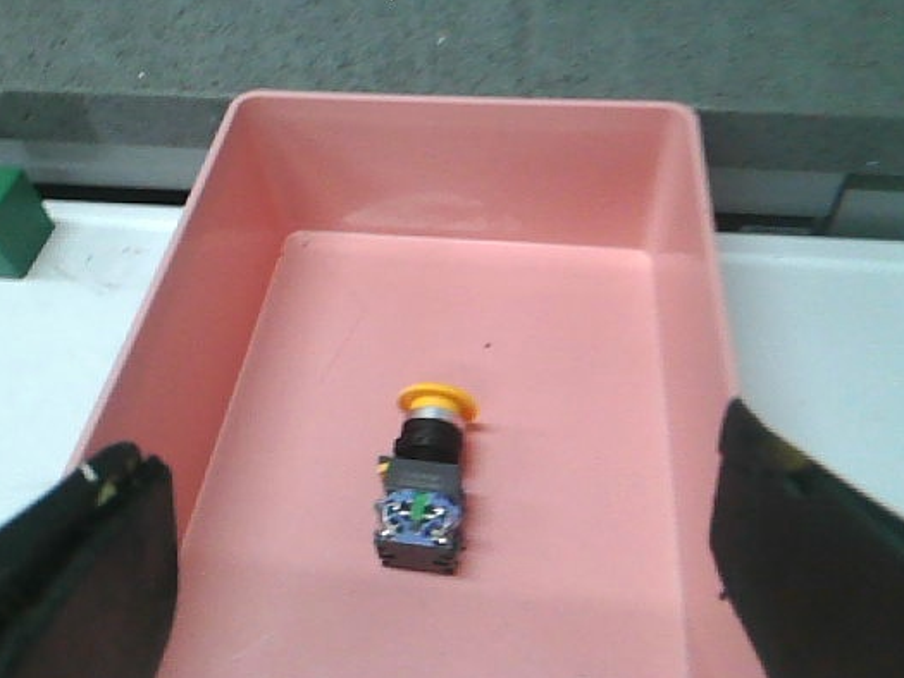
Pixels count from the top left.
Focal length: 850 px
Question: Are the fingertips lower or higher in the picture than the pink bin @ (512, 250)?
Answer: The fingertips are lower in the picture.

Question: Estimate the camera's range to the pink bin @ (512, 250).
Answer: Roughly 50.3 centimeters from the viewpoint.

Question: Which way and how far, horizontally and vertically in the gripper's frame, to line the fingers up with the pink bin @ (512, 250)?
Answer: It's 4.9 centimeters to the right and 9.7 centimeters down.

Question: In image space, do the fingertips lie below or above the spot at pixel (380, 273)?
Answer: In the image, the fingertips are below the spot at pixel (380, 273).

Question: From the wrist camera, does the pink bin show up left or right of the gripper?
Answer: Right.

